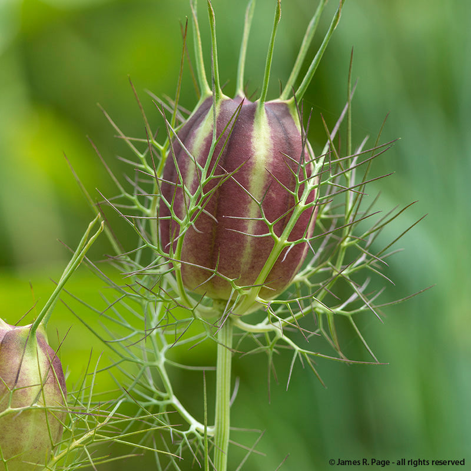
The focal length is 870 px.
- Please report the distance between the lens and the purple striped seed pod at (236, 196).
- ~0.110 m
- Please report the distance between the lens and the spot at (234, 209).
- ~0.110 m
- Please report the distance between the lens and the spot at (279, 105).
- ~0.115 m
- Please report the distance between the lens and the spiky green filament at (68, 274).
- ~0.095 m
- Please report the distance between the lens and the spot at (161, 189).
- ~0.120 m
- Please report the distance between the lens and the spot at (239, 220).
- ~0.110 m
